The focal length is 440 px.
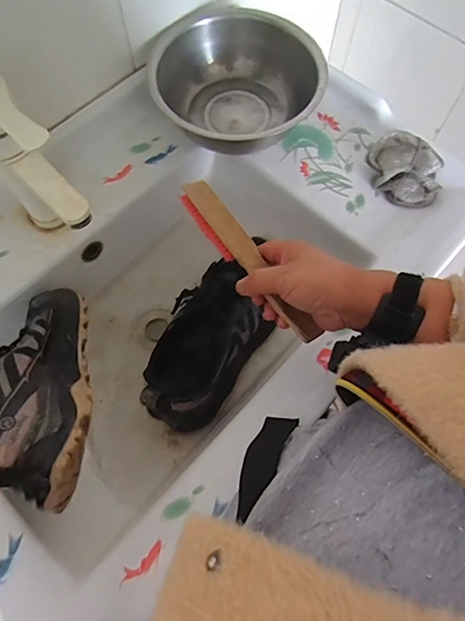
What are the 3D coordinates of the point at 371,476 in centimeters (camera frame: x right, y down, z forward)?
(7.4, 8.8, 23.4)

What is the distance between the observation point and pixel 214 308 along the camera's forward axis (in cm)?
53.1

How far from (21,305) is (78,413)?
0.768 ft

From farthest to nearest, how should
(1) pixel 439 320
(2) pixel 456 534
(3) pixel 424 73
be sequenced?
(3) pixel 424 73
(1) pixel 439 320
(2) pixel 456 534

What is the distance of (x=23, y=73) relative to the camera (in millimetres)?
479

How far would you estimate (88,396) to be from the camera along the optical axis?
366 millimetres

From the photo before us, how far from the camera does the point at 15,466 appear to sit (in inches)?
13.10

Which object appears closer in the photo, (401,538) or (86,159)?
(401,538)

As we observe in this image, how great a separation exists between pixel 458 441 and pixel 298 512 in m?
0.130

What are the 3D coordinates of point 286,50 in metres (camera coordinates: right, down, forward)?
(0.071, -0.343, 0.567)

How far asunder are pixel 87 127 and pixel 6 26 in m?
0.150

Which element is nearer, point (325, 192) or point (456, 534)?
point (456, 534)

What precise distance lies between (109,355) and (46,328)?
0.519 feet

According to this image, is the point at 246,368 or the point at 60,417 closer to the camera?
the point at 60,417

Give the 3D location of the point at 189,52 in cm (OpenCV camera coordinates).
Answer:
(-5.6, -33.3, 55.7)

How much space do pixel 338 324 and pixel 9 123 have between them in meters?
0.328

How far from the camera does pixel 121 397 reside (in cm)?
57.8

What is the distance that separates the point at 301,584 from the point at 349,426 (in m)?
0.122

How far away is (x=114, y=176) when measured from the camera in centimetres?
56.8

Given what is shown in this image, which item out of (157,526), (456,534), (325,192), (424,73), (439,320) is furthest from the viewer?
(424,73)

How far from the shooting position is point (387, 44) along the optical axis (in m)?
0.819

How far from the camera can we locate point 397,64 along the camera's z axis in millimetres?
839

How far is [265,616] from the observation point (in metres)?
0.182
